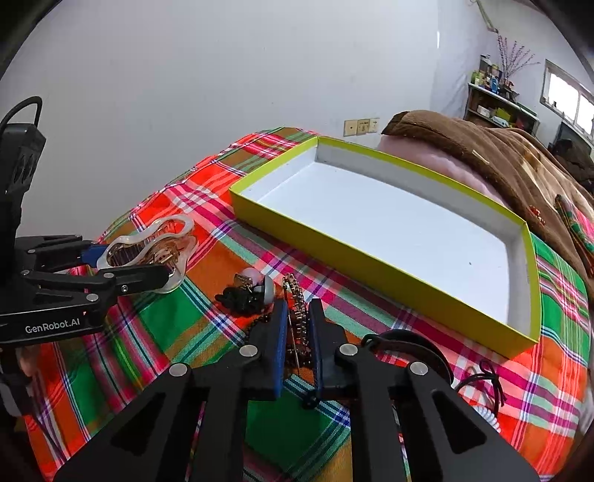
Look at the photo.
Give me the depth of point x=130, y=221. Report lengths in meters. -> 0.220
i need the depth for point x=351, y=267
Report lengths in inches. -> 6.0
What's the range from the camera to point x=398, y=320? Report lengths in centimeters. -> 13.7
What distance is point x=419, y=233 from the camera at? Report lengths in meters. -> 0.188
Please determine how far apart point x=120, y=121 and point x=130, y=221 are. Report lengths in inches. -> 25.8
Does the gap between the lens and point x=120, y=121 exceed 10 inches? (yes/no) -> Yes
